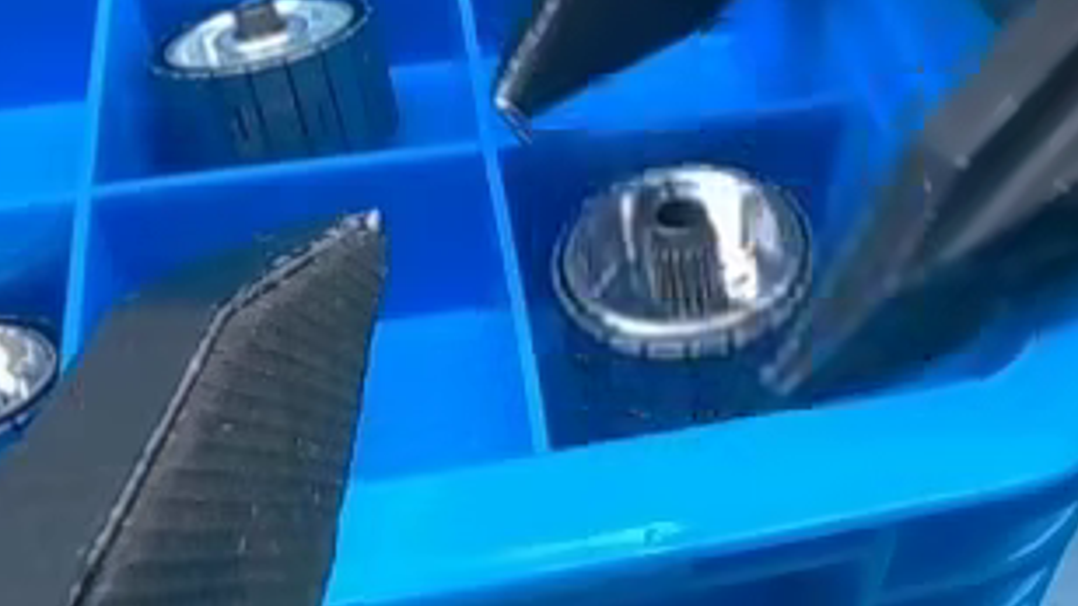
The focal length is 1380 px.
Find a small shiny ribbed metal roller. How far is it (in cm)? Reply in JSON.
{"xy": [274, 75], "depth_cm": 20.1}
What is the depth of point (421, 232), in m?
0.187
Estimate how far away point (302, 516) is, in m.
0.086
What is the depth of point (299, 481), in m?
0.085
